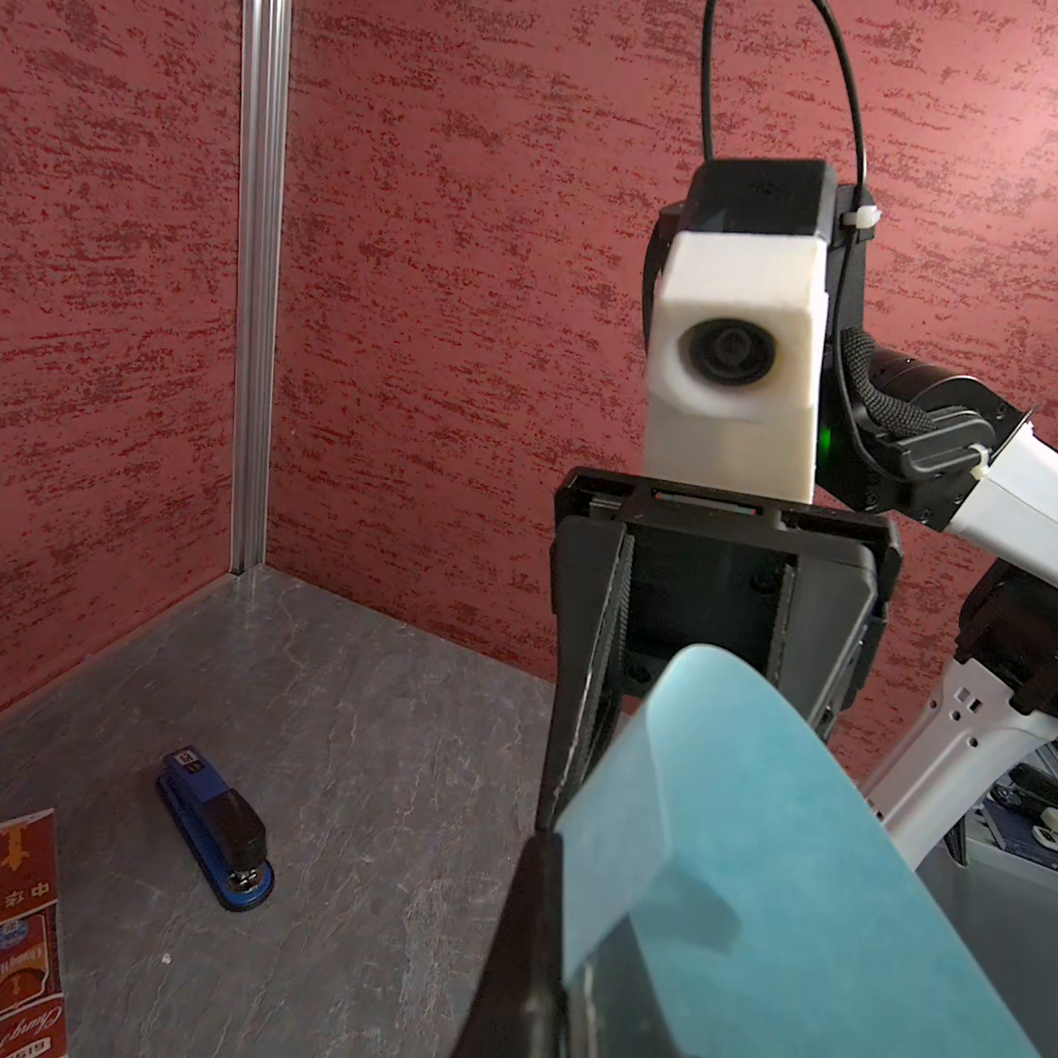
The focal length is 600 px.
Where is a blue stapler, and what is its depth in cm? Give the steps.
Pixel: (219, 824)
Endpoints: (178, 749), (261, 901)
Span in pixels = sqrt((261 - 178)^2 + (901 - 749)^2) = 173 px
Physical span: about 15.1 cm
Distance from the camera = focal length * physical span / span in pixels = 600 * 15.1 / 173 = 52.4 cm
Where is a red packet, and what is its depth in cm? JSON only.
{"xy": [14, 982], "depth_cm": 39.4}
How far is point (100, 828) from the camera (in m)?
0.507
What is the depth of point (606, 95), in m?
0.614
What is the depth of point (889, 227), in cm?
59.8
